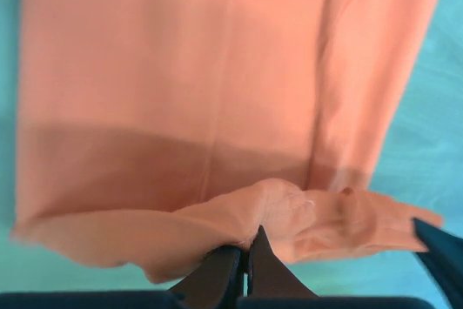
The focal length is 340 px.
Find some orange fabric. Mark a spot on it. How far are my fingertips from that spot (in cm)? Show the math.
Where the fingertips would meet: pixel (249, 227), depth: about 14.9 cm
Orange fabric: pixel (197, 110), depth: about 19.9 cm
Ahead = object depth - fingertip depth = 19.9 - 14.9 = 5.0 cm
Right of the fingertips: about -3.3 cm
Down from the fingertips: about -6.3 cm
Straight-line distance = sqrt(ahead^2 + right^2 + down^2) = sqrt(5.0^2 + (-3.3)^2 + (-6.3)^2) = 8.7 cm
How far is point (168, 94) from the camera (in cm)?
18.6
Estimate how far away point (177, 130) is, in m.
0.198
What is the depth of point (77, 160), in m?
0.177
